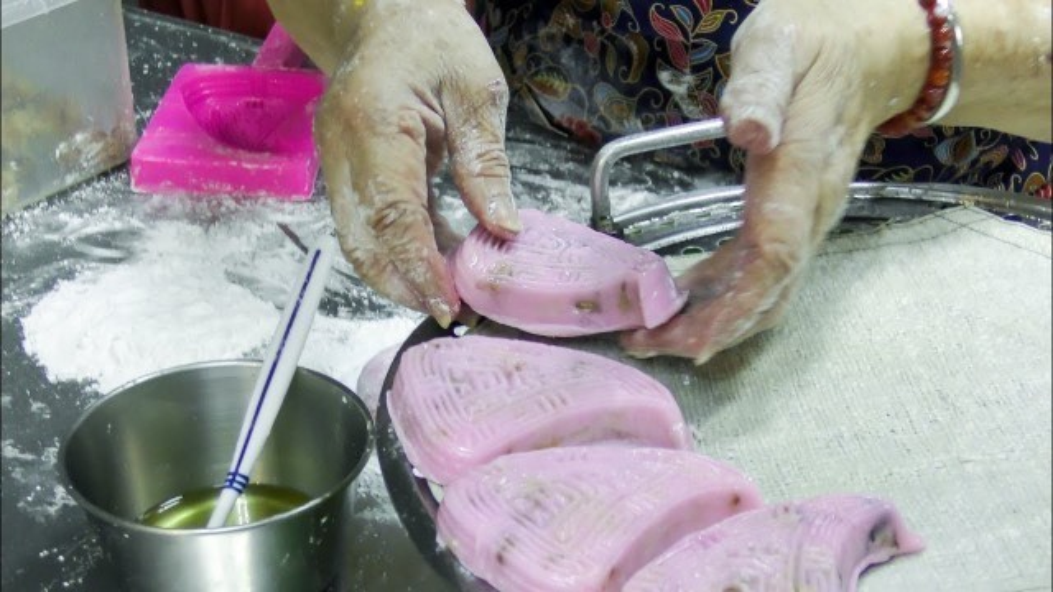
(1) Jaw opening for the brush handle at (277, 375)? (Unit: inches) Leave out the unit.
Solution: 0.4
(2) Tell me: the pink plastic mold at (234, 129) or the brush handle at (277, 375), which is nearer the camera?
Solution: brush handle
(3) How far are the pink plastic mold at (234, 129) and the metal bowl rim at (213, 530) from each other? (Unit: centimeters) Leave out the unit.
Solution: 29.6
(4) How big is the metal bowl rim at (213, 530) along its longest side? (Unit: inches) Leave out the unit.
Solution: 3.8
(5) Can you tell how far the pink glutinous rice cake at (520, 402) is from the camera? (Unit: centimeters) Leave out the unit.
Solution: 63.7
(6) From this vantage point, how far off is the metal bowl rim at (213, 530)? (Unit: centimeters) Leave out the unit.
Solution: 58.0
